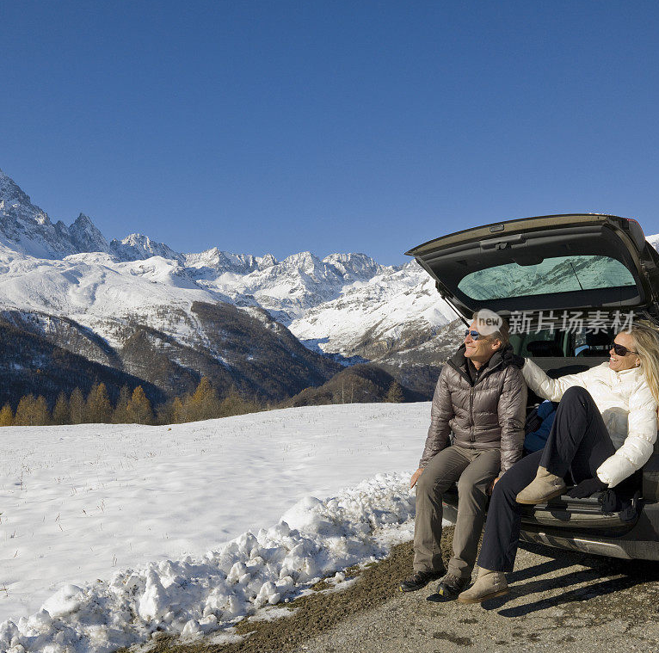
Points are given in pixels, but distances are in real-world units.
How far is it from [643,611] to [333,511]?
2899mm

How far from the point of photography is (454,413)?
440 cm

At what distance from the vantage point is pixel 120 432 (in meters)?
19.6

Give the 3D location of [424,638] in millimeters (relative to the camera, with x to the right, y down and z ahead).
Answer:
(595, 1955, 3274)

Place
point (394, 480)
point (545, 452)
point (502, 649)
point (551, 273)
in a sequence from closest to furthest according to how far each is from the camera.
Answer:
point (502, 649), point (545, 452), point (551, 273), point (394, 480)

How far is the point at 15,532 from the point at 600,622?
6221 millimetres

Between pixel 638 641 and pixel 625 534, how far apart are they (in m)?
0.62

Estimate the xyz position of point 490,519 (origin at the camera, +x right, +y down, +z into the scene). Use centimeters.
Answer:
(112, 134, 363)

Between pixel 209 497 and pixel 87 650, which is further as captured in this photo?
pixel 209 497

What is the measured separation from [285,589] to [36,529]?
3.87m

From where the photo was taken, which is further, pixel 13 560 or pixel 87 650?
pixel 13 560

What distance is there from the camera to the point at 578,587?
3866mm

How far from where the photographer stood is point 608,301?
16.6 ft

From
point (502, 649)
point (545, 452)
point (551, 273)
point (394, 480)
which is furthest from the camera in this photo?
point (394, 480)

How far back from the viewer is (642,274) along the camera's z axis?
428 centimetres

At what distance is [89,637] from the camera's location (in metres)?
3.41

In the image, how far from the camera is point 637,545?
342 centimetres

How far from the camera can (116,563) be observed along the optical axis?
482 cm

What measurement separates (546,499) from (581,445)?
17.6 inches

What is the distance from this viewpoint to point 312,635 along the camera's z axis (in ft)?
11.1

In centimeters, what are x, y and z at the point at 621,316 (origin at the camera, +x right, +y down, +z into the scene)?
(285, -10, 510)

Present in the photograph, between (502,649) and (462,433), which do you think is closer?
(502,649)

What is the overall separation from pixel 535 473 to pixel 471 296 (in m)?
2.24
